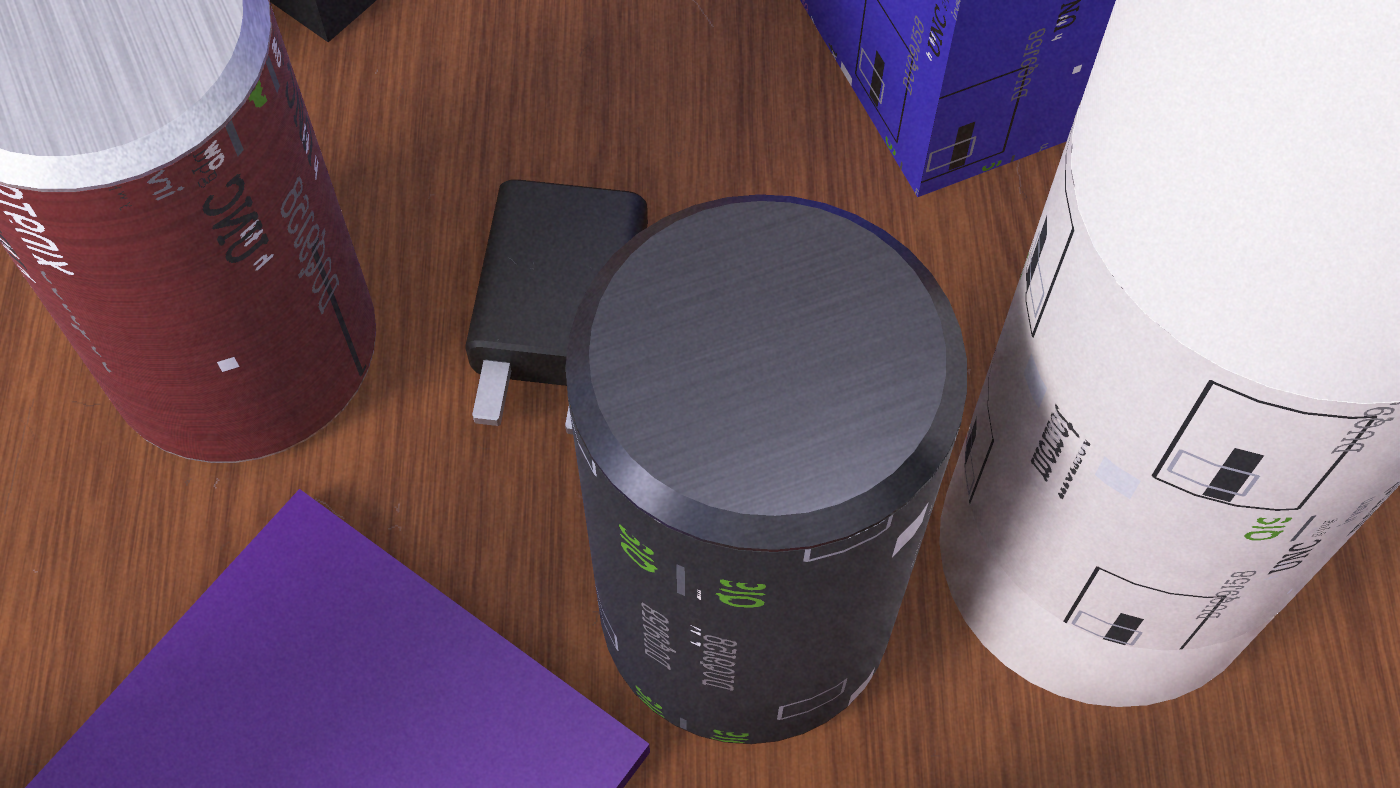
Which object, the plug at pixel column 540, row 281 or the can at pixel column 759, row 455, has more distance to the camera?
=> plug
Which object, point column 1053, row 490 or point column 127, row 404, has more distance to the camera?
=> point column 127, row 404
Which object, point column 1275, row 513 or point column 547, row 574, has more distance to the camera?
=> point column 547, row 574
